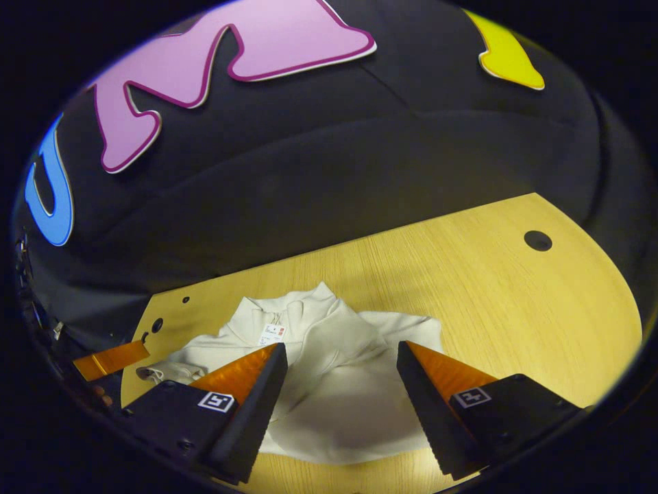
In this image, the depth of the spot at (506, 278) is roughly 22.8 cm.
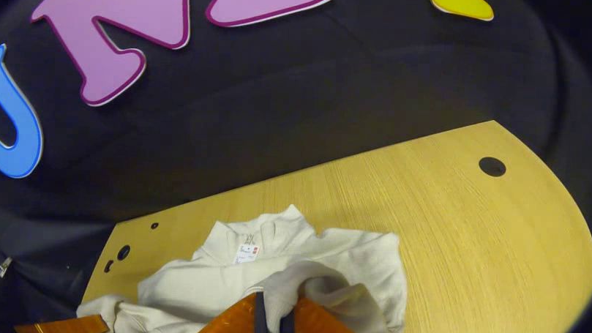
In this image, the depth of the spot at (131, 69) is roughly 22.1 cm.
